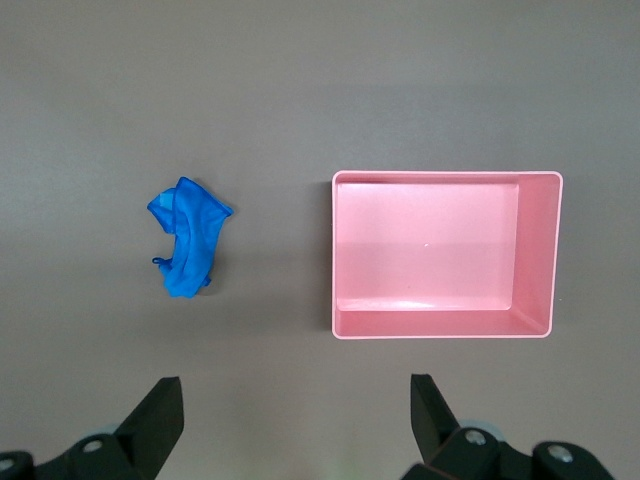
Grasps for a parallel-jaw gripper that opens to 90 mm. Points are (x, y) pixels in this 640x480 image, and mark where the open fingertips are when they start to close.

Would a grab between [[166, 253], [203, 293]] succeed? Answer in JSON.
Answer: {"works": true}

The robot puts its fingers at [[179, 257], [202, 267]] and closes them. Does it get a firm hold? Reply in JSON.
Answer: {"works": false, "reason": "too_narrow"}

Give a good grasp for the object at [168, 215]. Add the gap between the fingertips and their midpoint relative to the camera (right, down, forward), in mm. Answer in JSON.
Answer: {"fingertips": [[172, 248], [218, 257]], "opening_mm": 76, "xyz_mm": [-208, 19, 633]}

